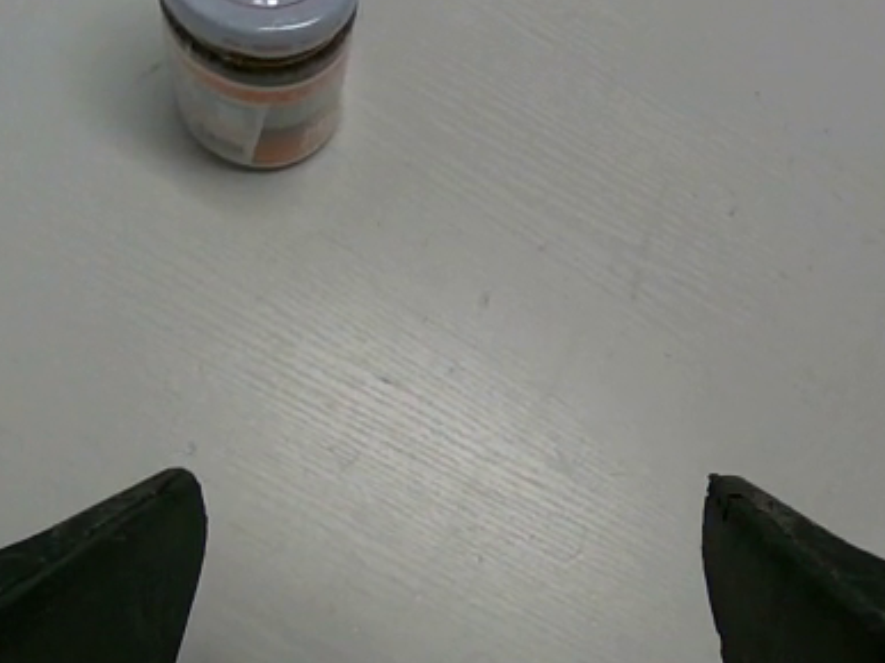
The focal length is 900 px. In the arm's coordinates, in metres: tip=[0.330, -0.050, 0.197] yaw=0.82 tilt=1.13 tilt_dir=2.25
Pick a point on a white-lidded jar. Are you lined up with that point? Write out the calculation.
White-lidded jar: pixel (254, 8)
Going straight down, the gripper lands at: (324, 549)
Gap right in the image ≈ -0.037 m
Gap up in the image ≈ 0.147 m
Image right, in the arm's axes = (cos(yaw), sin(yaw)) = (cos(0.82), sin(0.82)) = (0.682, 0.731)
Image up, in the arm's axes = (-sin(yaw), cos(yaw)) = (-0.731, 0.682)
Move = gap right × image right + gap up × image up = -0.037 × (0.682, 0.731) + 0.147 × (-0.731, 0.682) = (-0.133, 0.073) m
New position = tip + move = (0.330, -0.050) + (-0.133, 0.073) = (0.197, 0.023) m
Distance to move = √((-0.133)² + 0.073²) = 0.152 m
Lined up (within 0.02 m)? 0.152 ≥ 0.02, so no
